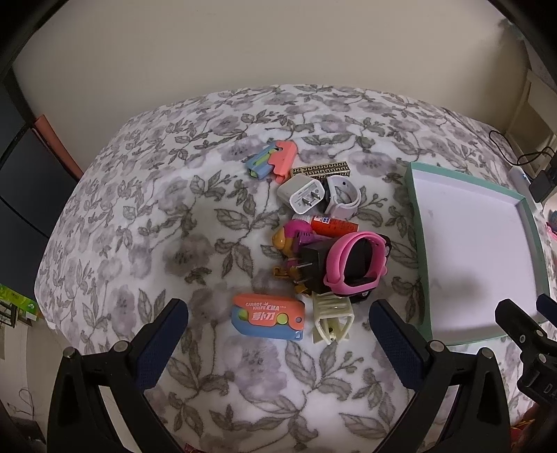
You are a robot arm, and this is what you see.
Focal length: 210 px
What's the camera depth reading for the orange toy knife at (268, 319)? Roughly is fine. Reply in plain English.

Roughly 19 centimeters.

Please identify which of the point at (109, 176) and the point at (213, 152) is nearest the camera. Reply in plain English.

That would be the point at (213, 152).

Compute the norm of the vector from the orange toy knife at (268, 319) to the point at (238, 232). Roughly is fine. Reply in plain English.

Close to 11 centimeters.

